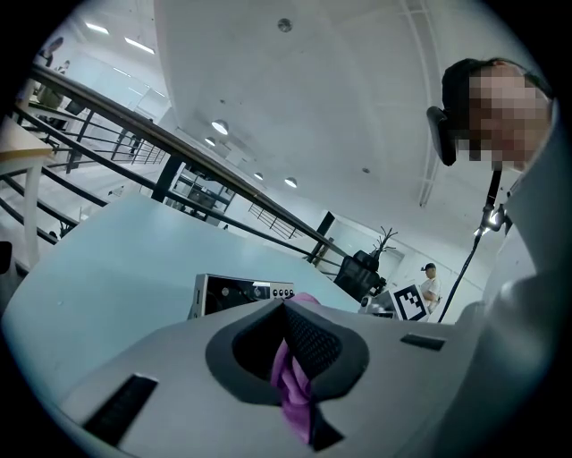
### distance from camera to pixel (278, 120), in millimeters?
3099 mm.

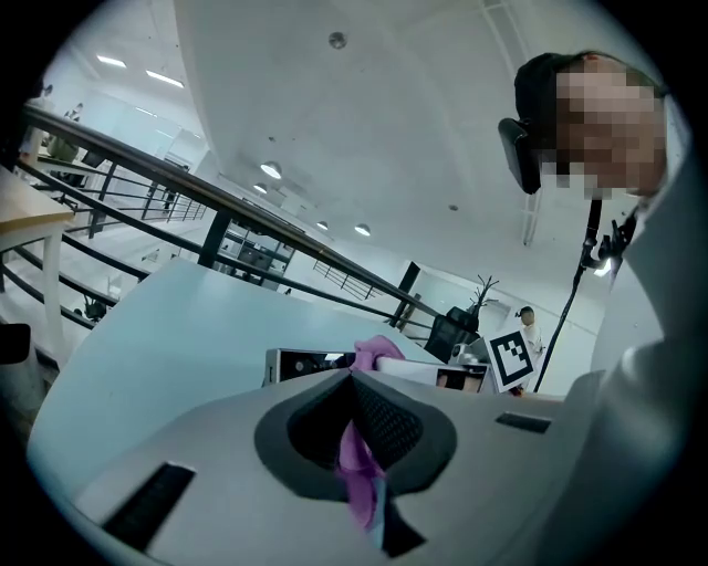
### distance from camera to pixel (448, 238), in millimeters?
4005 mm.

